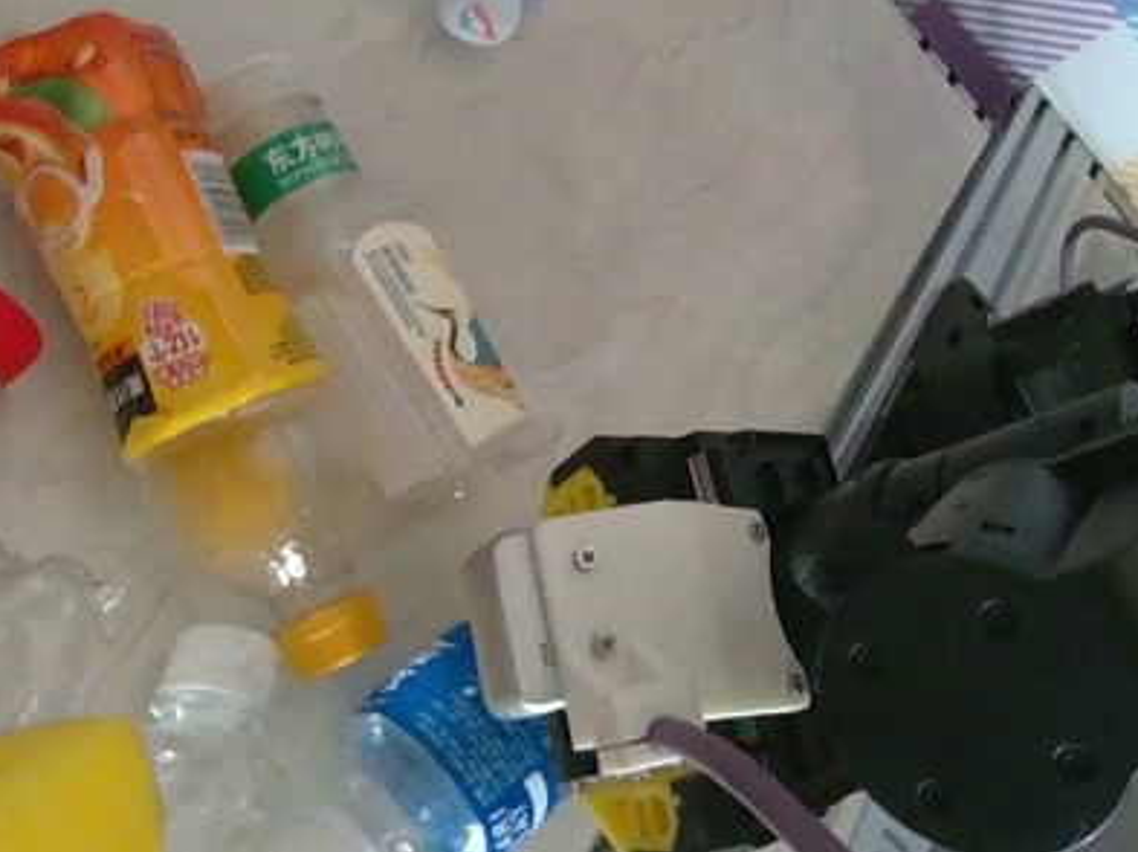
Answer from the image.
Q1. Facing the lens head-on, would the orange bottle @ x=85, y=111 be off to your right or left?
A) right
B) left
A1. A

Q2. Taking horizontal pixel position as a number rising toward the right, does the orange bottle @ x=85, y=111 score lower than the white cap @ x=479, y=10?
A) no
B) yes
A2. B

